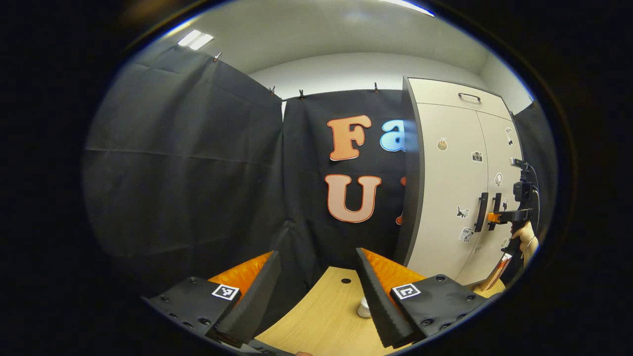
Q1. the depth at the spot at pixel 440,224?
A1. 376 mm

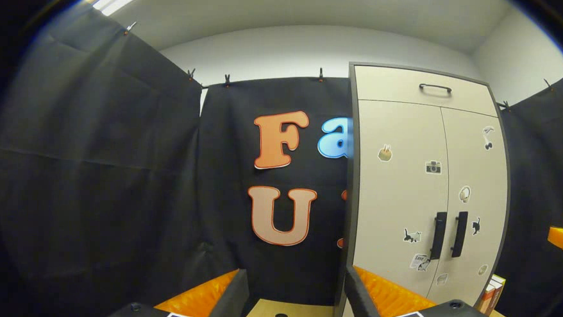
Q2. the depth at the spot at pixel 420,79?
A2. 504 mm

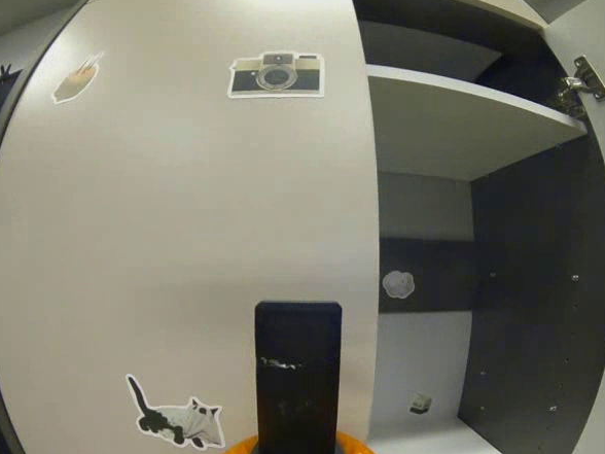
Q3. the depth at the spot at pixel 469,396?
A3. 409 mm

